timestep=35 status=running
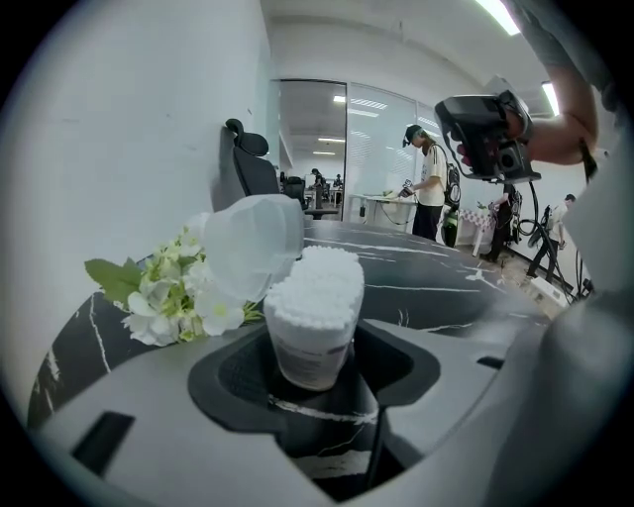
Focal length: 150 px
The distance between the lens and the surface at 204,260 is 0.096 m.
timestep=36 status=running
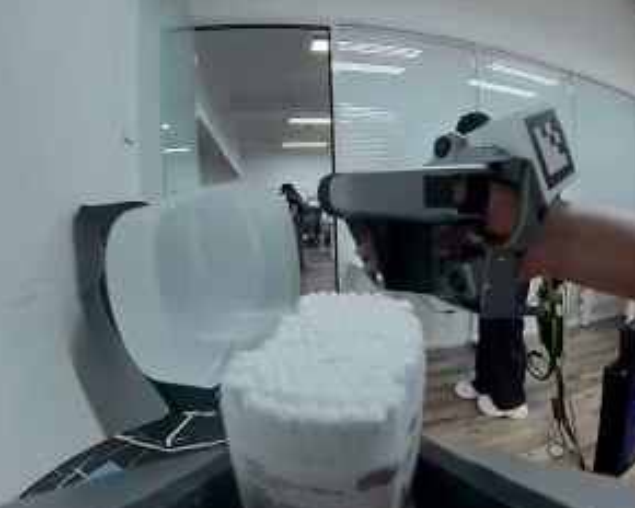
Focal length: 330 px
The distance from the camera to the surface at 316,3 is 2.001 m.
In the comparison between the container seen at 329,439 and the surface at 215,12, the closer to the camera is the container seen at 329,439.
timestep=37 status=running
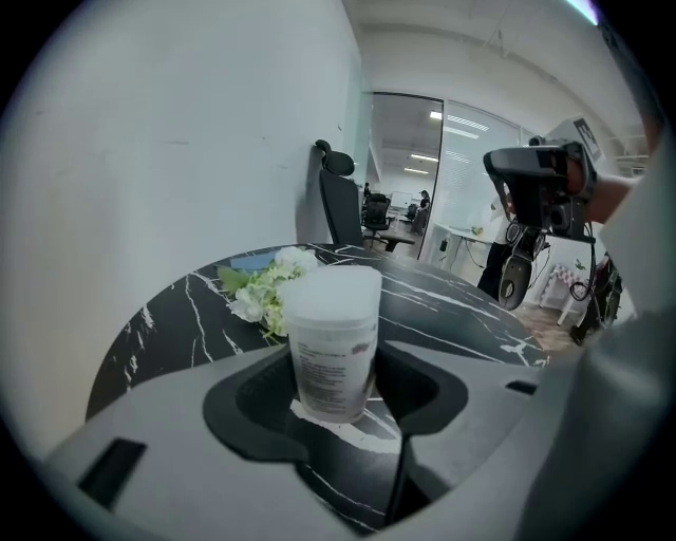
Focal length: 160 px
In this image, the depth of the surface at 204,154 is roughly 0.257 m.
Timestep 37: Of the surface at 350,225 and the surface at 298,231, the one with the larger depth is the surface at 350,225.
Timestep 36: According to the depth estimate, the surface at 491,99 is 2.346 m from the camera.
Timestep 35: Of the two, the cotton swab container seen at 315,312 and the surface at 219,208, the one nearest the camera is the cotton swab container seen at 315,312.
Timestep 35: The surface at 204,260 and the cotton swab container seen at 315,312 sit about 0.092 m from each other.
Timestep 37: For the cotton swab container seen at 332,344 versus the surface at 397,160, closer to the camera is the cotton swab container seen at 332,344.
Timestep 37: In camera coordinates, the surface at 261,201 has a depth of 0.492 m.
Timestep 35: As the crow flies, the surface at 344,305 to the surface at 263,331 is 0.044 m.
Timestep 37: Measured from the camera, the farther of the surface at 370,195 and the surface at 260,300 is the surface at 370,195.
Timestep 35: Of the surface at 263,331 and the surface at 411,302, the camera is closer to the surface at 263,331.
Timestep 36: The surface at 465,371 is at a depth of 2.155 m.
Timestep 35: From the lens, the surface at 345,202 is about 2.032 m away.
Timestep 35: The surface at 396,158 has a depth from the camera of 1.841 m.
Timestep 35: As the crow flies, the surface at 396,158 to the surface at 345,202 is 1.044 m.
